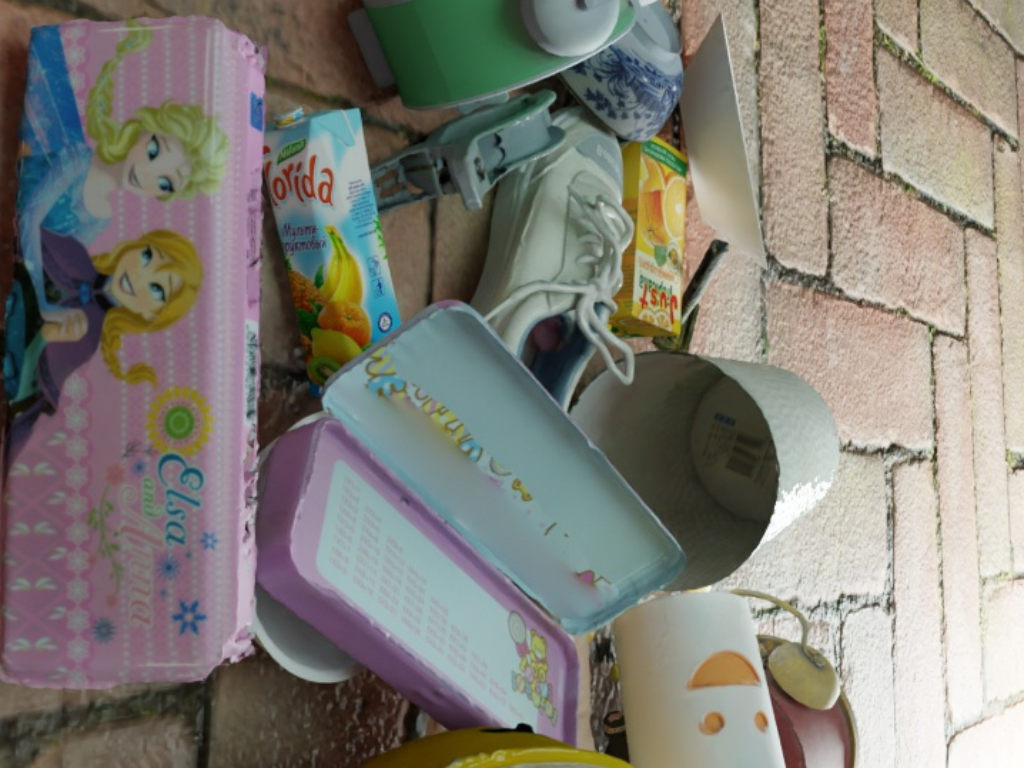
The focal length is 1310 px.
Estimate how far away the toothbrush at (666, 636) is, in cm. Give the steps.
Opposite edges: (612, 640), (722, 640)
True span parallel to the image plane ≈ 7.0 cm
Apparent span = 722 - 612 = 110 px
Depth = focal length · true span / apparent span = 1310 · 7.0 / 110 = 83.4 cm
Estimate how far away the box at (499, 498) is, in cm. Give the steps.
Opposite edges: (323, 388), (634, 606)
True span parallel to the image plane ≈ 16.3 cm
Apparent span = √((634 - 323)² + (606 - 388)²) = 380 px
Depth = focal length · true span / apparent span = 1310 · 16.3 / 380 = 56.2 cm
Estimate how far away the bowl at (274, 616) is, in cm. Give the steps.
Opposite edges: (299, 419), (337, 683)
True span parallel to the image plane ≈ 11.2 cm
Apparent span = √((337 - 299)² + (683 - 419)²) = 267 px
Depth = focal length · true span / apparent span = 1310 · 11.2 / 267 = 55.0 cm
